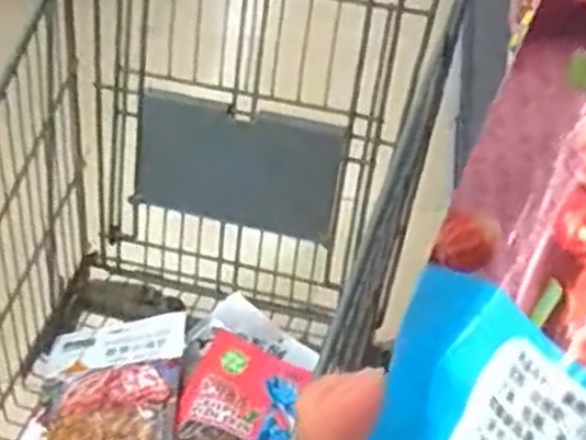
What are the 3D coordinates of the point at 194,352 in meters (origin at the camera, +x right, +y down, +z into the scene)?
(-0.124, 0.168, 1.064)

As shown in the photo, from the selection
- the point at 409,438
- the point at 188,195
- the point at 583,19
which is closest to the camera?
the point at 583,19

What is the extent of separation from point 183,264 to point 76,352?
191 mm

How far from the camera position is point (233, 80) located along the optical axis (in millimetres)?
1052

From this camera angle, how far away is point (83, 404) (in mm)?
1002

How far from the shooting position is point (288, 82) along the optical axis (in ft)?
3.391

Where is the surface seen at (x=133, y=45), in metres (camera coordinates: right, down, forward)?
(-0.200, -0.218, 1.055)

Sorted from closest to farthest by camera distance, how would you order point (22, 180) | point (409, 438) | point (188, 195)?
1. point (409, 438)
2. point (22, 180)
3. point (188, 195)

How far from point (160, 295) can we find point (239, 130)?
0.313 metres

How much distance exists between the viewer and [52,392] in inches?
40.79

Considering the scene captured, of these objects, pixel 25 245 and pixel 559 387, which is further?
pixel 25 245

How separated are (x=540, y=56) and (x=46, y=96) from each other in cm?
92.8

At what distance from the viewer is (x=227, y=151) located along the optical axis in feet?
3.560

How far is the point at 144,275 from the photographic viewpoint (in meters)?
1.215

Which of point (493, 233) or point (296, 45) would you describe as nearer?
point (493, 233)

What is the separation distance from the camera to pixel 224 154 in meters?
1.087

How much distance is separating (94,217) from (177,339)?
24.5cm

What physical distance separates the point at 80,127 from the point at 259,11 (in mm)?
297

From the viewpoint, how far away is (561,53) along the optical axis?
5.62 inches

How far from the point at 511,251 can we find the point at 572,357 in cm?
2.3

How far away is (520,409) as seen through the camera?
0.147m

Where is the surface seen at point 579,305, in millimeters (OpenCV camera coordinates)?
(47, 14, 139)

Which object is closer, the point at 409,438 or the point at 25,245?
the point at 409,438
